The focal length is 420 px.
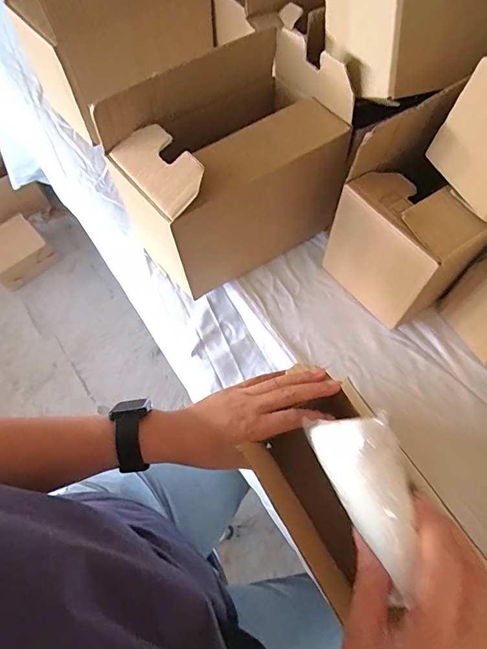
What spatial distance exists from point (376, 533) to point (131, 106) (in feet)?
1.44

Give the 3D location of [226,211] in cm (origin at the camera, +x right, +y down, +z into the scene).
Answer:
(-1.8, -12.2, 45.6)

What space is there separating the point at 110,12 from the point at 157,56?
9.6 centimetres

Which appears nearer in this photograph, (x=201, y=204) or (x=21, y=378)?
(x=201, y=204)

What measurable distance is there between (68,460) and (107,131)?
1.084ft

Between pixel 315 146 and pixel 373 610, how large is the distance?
0.42 metres

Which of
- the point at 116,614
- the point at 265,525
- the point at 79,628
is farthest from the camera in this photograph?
the point at 265,525

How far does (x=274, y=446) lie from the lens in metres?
0.49

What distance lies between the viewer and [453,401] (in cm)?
51.2

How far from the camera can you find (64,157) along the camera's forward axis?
703 millimetres

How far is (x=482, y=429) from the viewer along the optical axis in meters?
0.49

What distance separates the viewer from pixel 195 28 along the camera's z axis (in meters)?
0.65

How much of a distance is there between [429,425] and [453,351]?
10.5 centimetres

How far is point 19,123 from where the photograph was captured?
116.2cm

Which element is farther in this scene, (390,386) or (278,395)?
(390,386)

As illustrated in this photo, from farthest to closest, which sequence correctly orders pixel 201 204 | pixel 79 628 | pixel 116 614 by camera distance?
pixel 201 204 → pixel 116 614 → pixel 79 628

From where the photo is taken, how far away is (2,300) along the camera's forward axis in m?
1.26

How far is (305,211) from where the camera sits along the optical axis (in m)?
0.54

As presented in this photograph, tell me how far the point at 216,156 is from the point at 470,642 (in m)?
0.43

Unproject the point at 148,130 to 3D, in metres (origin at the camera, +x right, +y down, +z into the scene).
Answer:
(-0.102, -0.209, 0.456)

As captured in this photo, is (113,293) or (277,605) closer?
(277,605)

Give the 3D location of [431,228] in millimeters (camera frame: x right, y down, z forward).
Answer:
(185, -94, 417)

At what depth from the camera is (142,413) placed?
0.38 metres
